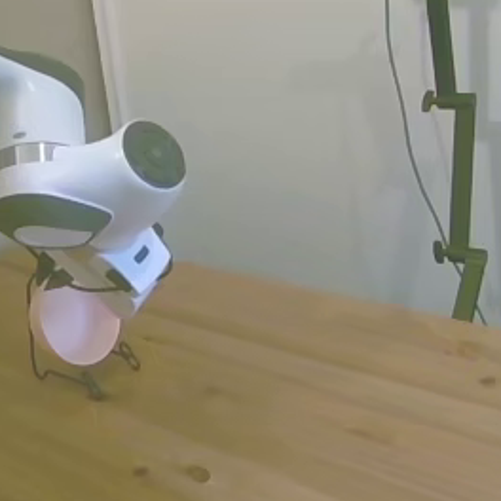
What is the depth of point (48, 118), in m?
0.669
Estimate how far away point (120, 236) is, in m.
0.720
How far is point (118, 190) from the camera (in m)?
0.650
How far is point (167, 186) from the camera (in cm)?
65.6
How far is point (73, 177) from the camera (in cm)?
64.3
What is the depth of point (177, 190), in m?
0.675
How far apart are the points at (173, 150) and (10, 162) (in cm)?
14.5
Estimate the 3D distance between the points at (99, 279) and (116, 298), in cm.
2.9
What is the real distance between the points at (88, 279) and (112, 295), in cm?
3.3
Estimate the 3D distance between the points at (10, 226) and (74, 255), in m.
0.131
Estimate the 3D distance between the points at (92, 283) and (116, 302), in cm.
3.5
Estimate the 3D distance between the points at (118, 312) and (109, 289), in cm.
3.5
